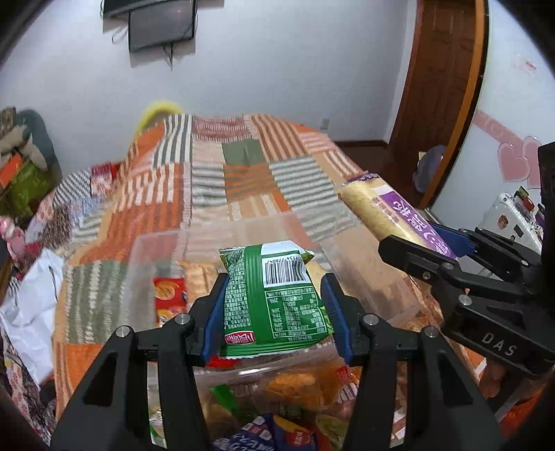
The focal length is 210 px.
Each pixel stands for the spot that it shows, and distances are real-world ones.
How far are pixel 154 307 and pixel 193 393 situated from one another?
18.2 centimetres

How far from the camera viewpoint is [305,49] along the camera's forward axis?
3.688ft

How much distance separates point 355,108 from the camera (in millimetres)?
1643

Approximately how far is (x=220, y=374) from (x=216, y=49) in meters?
1.478

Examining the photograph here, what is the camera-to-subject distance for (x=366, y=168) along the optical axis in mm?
1702

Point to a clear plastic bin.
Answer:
(156, 250)

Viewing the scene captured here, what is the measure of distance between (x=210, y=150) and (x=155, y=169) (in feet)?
0.493

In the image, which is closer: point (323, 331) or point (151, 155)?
point (323, 331)

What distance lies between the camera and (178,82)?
100.3 cm

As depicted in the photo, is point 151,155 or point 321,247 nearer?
point 321,247

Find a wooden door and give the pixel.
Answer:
(441, 87)

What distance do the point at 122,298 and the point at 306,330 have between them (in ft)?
0.784

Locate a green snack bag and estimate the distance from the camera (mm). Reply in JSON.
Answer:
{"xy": [274, 295], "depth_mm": 92}

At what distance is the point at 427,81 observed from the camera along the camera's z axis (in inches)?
48.45

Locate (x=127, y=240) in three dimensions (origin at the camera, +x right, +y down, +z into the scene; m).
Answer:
(-0.270, 0.030, 0.312)

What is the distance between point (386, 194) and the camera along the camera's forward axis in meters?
0.138

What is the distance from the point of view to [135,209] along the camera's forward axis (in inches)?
14.18

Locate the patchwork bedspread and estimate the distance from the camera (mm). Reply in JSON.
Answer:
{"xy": [243, 167], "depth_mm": 515}

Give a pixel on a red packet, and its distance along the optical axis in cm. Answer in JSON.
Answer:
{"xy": [168, 295], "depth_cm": 18.9}

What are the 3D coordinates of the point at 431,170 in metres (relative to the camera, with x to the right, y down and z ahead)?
(1.168, -0.407, 1.287)

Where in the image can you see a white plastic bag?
(31, 305)

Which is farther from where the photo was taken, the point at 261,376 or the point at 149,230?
the point at 149,230

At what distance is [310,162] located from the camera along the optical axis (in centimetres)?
53.3
